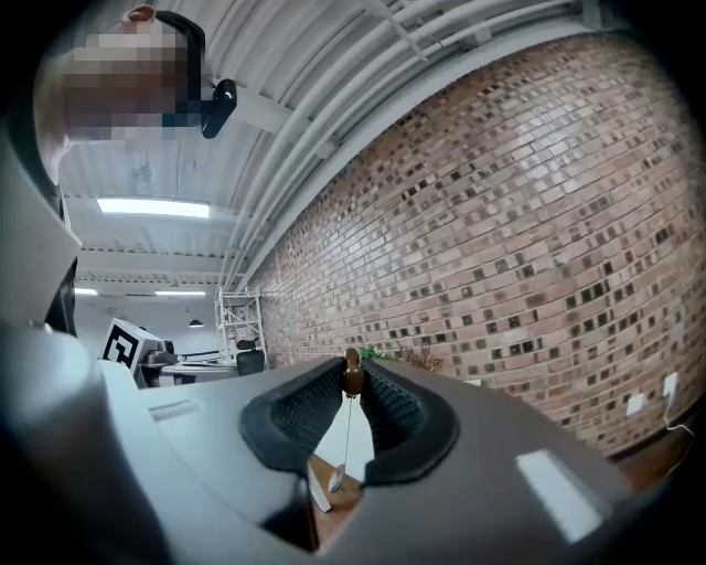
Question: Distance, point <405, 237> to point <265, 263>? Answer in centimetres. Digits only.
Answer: 228.1

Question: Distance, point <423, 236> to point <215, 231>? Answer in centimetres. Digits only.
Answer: 289.5

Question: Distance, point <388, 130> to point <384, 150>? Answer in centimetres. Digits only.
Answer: 17.6

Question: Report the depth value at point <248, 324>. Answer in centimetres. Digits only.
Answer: 235.3

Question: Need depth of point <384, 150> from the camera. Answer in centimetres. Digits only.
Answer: 97.2

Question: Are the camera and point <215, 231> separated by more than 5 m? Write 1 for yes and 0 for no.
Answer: 0

